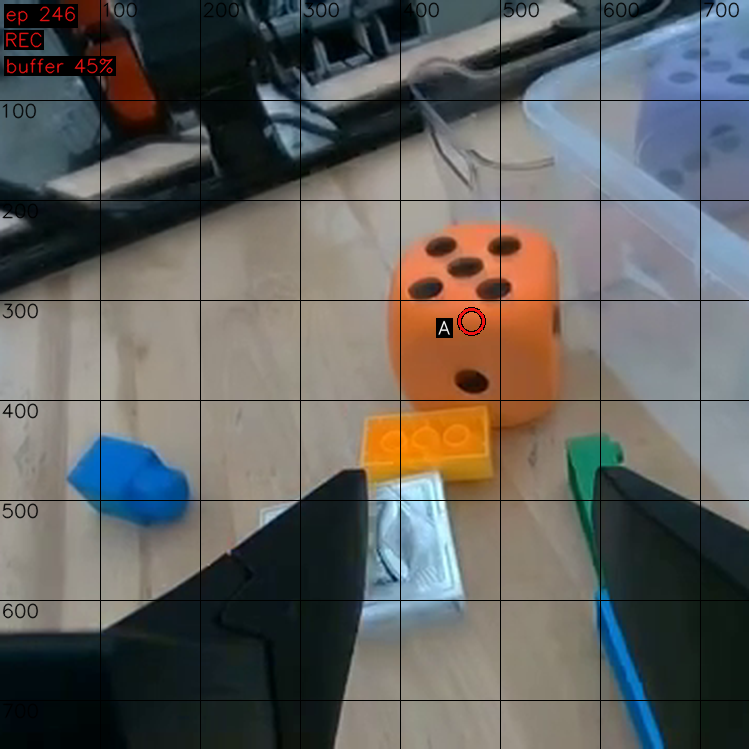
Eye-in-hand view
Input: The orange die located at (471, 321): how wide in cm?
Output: 8.1
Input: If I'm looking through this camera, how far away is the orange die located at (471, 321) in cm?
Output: 30.7
